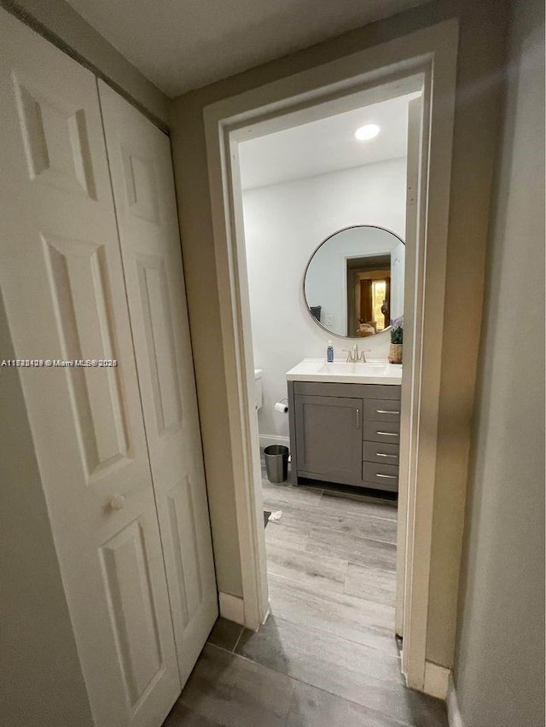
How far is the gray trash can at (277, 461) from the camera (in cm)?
235.4
